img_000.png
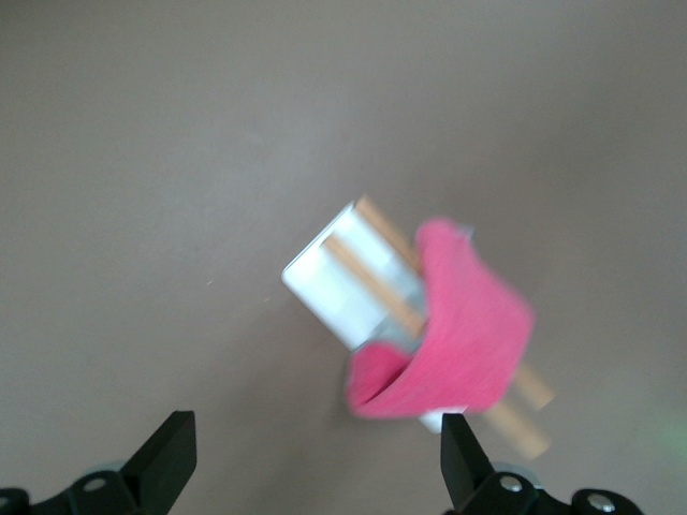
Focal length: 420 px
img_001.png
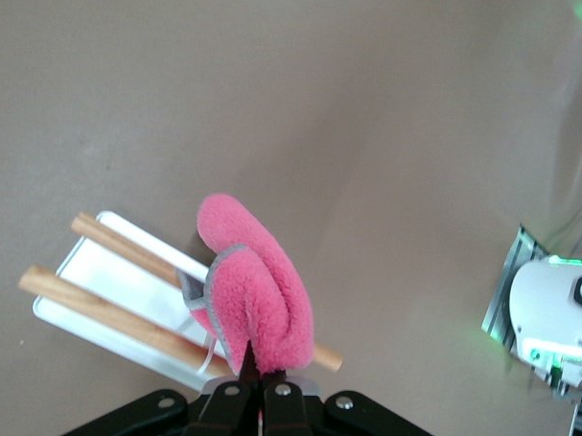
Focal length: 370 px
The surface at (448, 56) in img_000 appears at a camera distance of 17.9 in.
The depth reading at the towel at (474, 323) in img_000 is 12.4 in.
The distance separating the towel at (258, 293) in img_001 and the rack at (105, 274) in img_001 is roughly 9.5 in.
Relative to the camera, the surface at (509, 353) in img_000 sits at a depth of 12.9 in.
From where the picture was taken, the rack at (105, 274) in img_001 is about 13.3 in away.
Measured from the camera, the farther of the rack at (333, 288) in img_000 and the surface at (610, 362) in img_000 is the surface at (610, 362) in img_000.
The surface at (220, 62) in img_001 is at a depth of 16.5 in.
